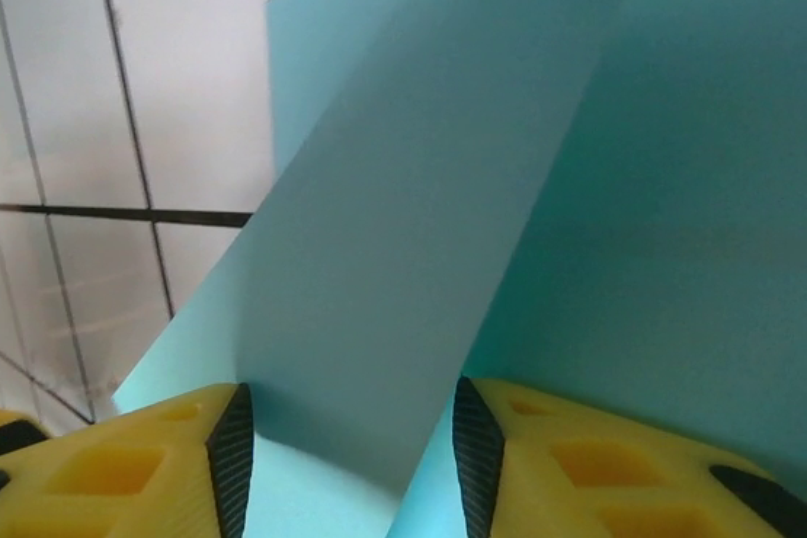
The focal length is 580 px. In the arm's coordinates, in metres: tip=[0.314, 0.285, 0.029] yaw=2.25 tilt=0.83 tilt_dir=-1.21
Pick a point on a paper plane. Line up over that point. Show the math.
Paper plane: pixel (428, 207)
Spot straight below the gripper: (353, 410)
Error right in the image ≈ 0.010 m
Error up in the image ≈ 0.034 m
Image right, in the arm's axes = (cos(yaw), sin(yaw)) = (cos(2.25), sin(2.25)) = (-0.628, 0.778)
Image up, in the arm's axes = (-sin(yaw), cos(yaw)) = (-0.778, -0.628)
Move = error right × image right + error up × image up = 0.010 × (-0.628, 0.778) + 0.034 × (-0.778, -0.628) = (-0.033, -0.014) m
Goal = tip + move = (0.314, 0.285) + (-0.033, -0.014) = (0.281, 0.271) m
Length of the move = √((-0.033)² + (-0.014)²) = 0.036 m
Already lined up (within 0.02 m)? 0.036 ≥ 0.02, so no
